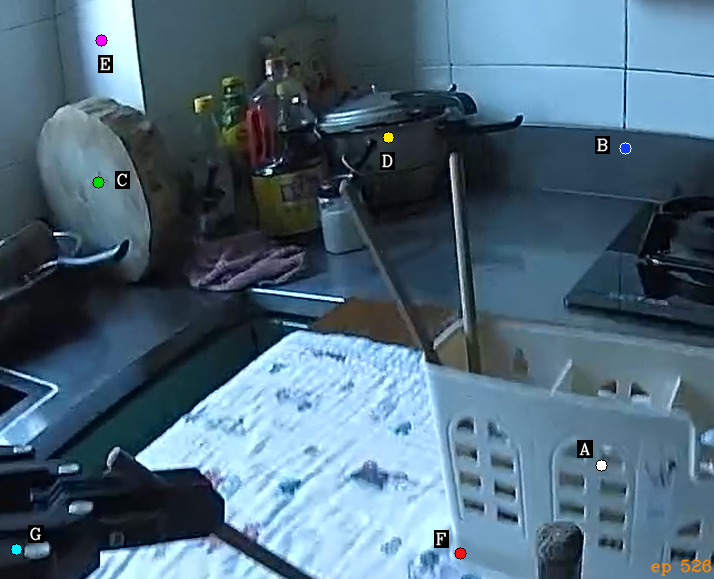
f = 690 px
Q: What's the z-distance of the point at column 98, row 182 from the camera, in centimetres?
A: 100.2cm.
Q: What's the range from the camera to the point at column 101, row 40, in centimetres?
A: 111.7cm.
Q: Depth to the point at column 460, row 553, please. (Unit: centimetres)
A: 40.0cm.
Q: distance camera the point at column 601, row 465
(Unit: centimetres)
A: 31.1cm.
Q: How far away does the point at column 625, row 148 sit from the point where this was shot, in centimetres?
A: 108.8cm.
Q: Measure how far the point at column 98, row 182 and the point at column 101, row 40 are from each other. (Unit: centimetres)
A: 31.0cm.
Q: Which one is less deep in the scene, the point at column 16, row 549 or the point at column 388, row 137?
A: The point at column 16, row 549.
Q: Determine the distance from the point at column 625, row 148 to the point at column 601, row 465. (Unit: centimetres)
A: 90.6cm.
